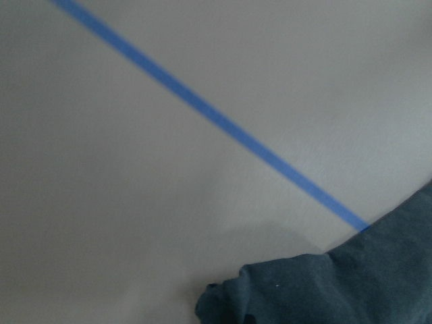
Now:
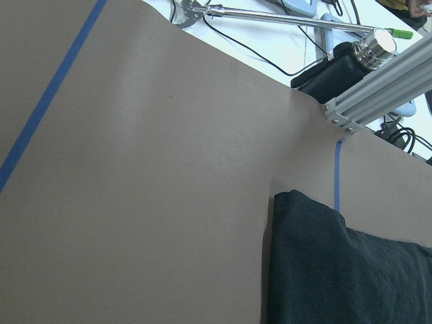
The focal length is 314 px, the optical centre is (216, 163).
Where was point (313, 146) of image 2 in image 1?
out of view
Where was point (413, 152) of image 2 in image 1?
out of view
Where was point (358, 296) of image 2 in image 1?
out of view
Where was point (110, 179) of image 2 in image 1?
out of view
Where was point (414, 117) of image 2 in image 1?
out of view
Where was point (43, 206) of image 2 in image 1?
out of view
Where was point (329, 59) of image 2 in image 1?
out of view
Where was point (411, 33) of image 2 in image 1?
out of view
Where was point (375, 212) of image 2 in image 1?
out of view
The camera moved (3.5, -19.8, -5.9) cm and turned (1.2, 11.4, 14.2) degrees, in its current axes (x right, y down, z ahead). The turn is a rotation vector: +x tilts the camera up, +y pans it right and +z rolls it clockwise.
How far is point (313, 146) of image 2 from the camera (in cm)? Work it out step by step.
Same point in image 1: out of view, so can't triangulate
Estimated depth ≈ 48.1 cm
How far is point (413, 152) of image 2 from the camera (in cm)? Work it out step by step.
Same point in image 1: out of view, so can't triangulate
Estimated depth ≈ 78.6 cm
